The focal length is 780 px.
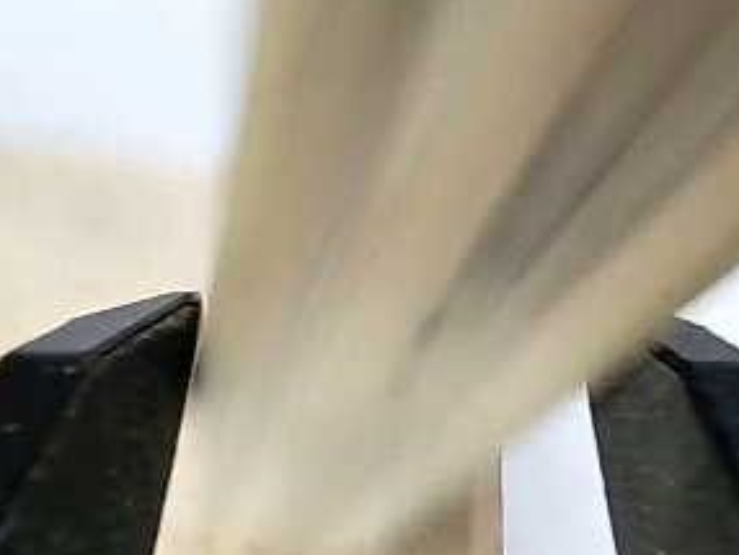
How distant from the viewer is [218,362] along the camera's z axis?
0.299 ft

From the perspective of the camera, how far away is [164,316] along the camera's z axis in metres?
0.08

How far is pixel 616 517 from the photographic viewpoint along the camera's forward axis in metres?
0.08

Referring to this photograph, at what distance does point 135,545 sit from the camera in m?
0.08

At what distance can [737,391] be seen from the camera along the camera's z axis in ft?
0.22

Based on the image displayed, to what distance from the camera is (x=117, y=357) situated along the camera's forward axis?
0.245 ft

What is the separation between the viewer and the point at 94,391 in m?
0.07

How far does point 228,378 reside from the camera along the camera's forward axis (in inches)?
3.63

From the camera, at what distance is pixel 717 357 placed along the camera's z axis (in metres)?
0.07
